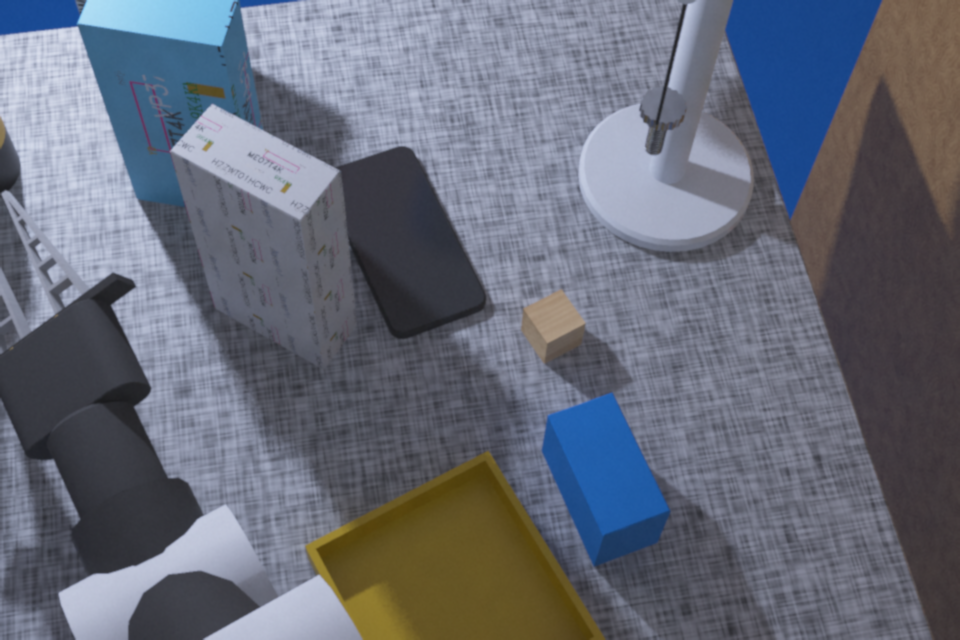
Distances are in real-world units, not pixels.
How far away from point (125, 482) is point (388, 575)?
178 mm

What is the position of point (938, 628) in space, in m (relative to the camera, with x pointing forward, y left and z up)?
(1.267, -0.428, -0.288)

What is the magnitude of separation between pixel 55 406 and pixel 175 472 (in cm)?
11.7

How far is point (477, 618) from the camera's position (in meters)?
0.815

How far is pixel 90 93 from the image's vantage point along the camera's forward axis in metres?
1.001

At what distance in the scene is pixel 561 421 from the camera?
0.822 metres

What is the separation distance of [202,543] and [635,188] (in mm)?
412

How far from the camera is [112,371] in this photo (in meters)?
0.757

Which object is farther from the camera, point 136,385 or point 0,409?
point 0,409

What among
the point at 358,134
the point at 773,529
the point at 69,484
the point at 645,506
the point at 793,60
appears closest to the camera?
the point at 69,484

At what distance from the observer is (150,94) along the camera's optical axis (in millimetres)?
844

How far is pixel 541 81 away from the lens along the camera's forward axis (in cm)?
101.9

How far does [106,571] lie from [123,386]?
10.4 cm

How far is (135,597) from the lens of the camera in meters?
0.692

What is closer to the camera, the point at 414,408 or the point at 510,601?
the point at 510,601

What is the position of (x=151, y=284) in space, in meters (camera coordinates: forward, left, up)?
(0.924, 0.224, 0.024)

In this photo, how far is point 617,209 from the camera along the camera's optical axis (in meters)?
0.948

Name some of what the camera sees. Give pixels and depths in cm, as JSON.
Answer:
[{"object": "box", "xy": [166, 78], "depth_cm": 82.7}, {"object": "phone", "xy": [407, 244], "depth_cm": 93.6}]
